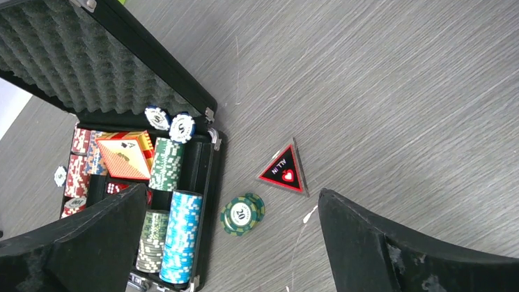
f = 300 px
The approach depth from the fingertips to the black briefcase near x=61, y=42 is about 19.4 centimeters.
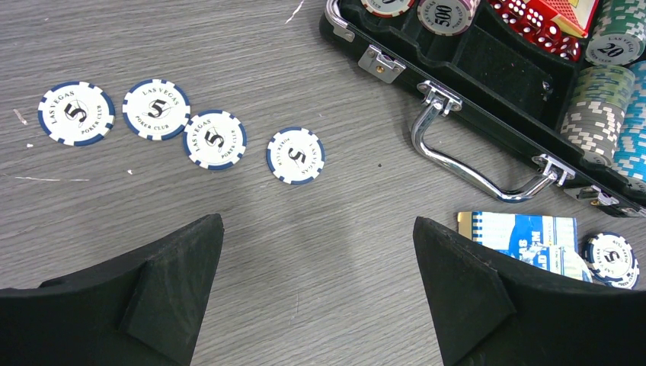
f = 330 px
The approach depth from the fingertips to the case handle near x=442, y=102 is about 10.7 centimeters.
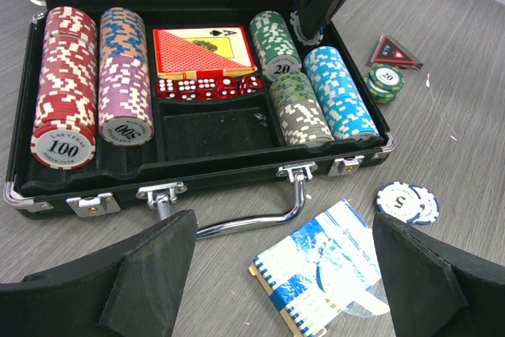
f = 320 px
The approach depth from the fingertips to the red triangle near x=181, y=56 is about 20.6 centimeters.
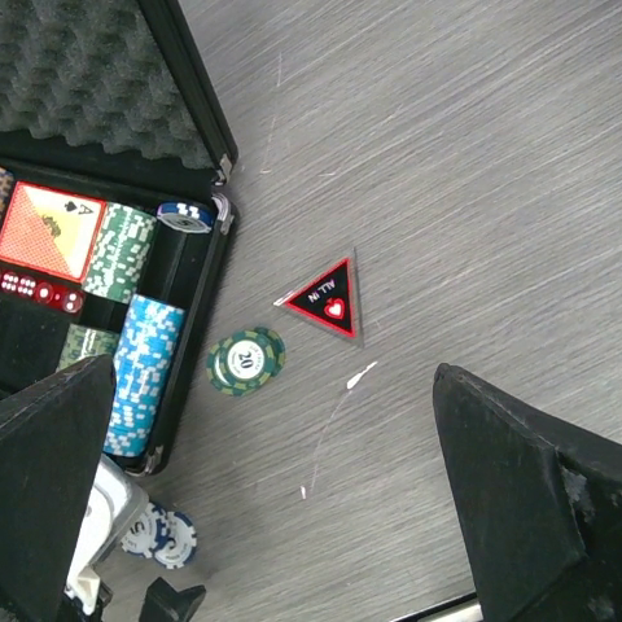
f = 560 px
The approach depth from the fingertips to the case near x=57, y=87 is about 26.7 centimeters.
